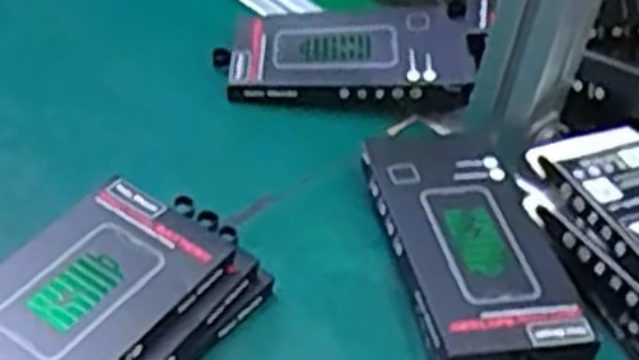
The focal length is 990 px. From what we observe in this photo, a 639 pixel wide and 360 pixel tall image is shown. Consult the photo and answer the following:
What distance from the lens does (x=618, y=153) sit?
0.54 meters

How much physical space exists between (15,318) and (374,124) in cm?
26.8

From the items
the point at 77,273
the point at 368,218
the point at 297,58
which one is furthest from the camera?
the point at 297,58

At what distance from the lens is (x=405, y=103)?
0.61 metres

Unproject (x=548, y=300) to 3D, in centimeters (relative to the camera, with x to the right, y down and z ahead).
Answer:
(11.0, 5.8, 49.0)

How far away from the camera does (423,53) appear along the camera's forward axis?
63.2cm

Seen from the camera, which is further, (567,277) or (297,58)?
(297,58)

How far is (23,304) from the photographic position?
1.403 feet

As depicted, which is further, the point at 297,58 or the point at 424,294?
the point at 297,58

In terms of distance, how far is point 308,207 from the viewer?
1.814 feet

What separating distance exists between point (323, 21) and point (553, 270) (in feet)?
0.75

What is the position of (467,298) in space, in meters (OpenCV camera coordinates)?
(0.071, 0.057, 0.488)

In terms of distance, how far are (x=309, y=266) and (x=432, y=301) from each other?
0.07 meters

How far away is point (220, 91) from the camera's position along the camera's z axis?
2.049ft

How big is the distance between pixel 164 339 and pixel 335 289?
104 millimetres

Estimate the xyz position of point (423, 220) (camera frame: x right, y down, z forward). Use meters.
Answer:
(0.054, 0.021, 0.524)

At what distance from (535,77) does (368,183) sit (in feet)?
0.36

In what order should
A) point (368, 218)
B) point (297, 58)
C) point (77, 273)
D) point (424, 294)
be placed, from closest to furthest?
point (77, 273), point (424, 294), point (368, 218), point (297, 58)

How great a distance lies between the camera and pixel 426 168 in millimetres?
550

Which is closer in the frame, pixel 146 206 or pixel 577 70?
pixel 146 206

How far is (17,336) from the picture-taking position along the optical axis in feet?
1.38

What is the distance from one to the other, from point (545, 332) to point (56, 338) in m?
0.23

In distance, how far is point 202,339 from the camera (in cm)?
46.3
